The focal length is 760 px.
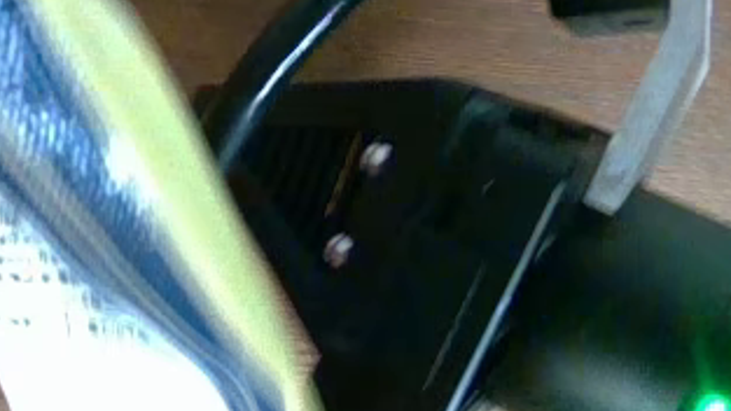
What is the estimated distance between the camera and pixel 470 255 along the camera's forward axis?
133 millimetres

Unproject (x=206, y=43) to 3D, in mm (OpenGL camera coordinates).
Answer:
(-52, 53, -256)

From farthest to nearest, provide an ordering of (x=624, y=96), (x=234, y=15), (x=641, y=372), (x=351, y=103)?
(x=624, y=96)
(x=234, y=15)
(x=351, y=103)
(x=641, y=372)

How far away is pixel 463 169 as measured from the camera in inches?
5.46

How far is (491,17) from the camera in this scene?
270 mm

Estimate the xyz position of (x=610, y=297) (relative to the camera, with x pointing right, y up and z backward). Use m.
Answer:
(0.043, -0.016, -0.133)

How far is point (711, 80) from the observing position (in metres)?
0.288

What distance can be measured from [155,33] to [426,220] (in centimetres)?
15.0

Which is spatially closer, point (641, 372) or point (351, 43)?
point (641, 372)

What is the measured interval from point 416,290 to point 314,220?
1.06 inches

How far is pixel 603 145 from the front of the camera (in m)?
0.144

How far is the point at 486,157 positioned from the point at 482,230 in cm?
1.3

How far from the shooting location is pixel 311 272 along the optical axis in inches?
5.78

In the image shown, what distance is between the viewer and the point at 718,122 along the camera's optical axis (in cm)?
29.2

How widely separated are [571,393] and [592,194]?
3.7 cm

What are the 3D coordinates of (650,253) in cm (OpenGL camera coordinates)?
(5.1, -0.9, -13.5)

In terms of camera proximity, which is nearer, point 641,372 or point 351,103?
point 641,372

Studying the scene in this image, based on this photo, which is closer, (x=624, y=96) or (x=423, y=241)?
(x=423, y=241)

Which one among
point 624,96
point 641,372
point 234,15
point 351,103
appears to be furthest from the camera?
point 624,96

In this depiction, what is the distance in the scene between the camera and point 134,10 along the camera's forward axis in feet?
0.822

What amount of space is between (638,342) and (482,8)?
0.166 meters

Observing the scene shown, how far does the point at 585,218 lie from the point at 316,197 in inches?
2.02

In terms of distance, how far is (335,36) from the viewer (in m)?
0.262
